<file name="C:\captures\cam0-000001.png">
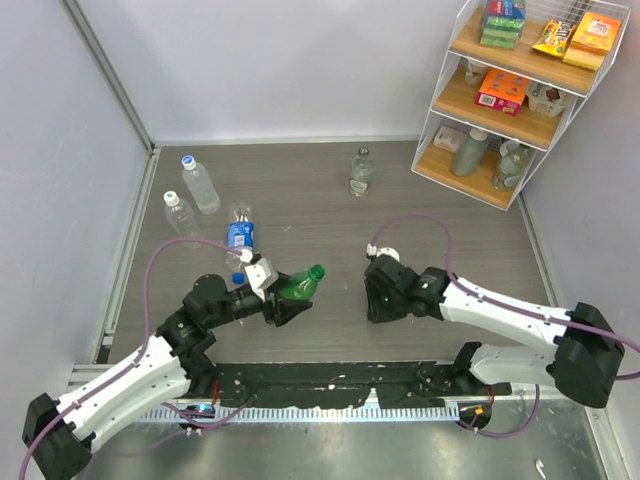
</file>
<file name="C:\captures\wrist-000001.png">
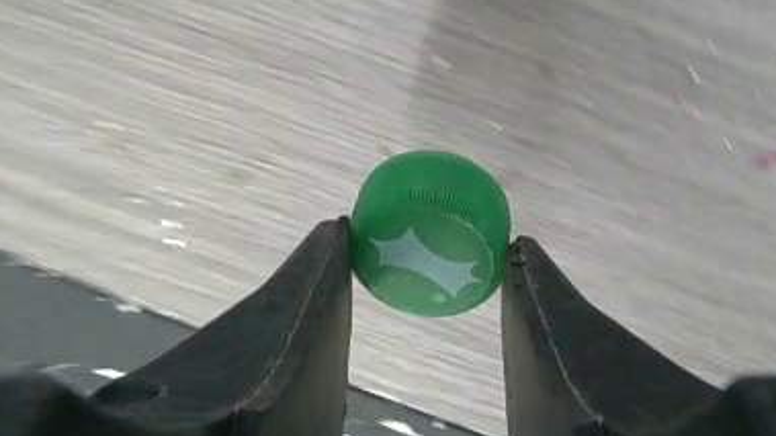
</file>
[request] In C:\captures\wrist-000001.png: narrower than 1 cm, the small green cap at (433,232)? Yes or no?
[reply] No
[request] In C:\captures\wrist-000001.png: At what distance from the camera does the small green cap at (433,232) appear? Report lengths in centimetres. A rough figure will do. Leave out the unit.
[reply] 14
